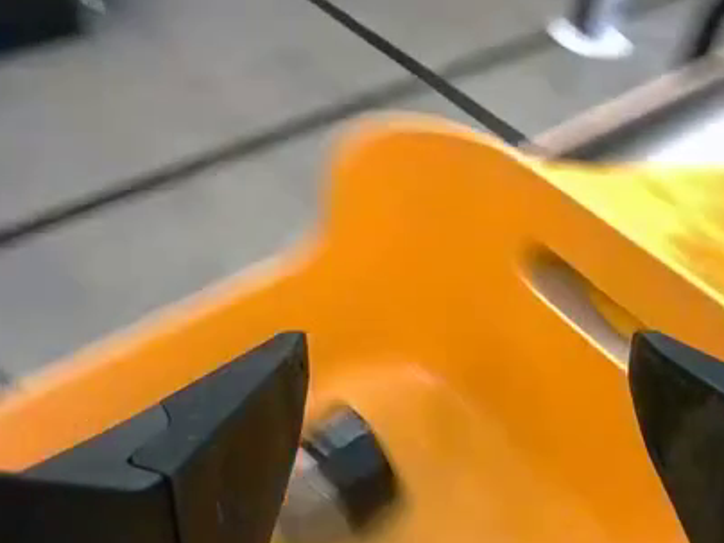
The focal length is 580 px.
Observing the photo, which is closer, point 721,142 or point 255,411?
point 255,411

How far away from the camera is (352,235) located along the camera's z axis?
8.59 inches

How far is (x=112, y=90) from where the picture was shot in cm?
210.1

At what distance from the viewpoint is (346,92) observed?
203.7 cm

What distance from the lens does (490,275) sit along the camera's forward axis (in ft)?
0.69

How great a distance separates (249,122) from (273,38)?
58.6 cm

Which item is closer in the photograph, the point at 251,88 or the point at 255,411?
the point at 255,411

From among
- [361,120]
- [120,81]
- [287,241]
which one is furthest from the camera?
[120,81]

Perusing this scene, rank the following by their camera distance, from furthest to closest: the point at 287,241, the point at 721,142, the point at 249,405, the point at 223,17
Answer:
the point at 223,17 > the point at 287,241 > the point at 721,142 > the point at 249,405

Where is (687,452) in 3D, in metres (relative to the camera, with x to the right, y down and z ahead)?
(0.049, 0.027, 0.083)

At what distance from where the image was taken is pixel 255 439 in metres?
0.08

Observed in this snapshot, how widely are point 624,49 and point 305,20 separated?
130.6 centimetres

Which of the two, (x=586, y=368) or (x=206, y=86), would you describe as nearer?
(x=586, y=368)

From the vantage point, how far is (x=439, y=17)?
7.932ft

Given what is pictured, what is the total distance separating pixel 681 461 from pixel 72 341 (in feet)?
4.87

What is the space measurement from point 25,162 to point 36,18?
78.3 cm

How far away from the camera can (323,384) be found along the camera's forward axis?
0.824ft

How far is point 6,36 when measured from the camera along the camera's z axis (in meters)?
2.27

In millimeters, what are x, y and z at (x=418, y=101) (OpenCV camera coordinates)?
(199, -589, 1987)

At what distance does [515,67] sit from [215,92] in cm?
109.0

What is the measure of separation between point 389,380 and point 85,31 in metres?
2.62

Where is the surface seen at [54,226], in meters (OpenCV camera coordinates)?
(-0.823, -0.123, 1.651)

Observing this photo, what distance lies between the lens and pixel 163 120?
1961 mm
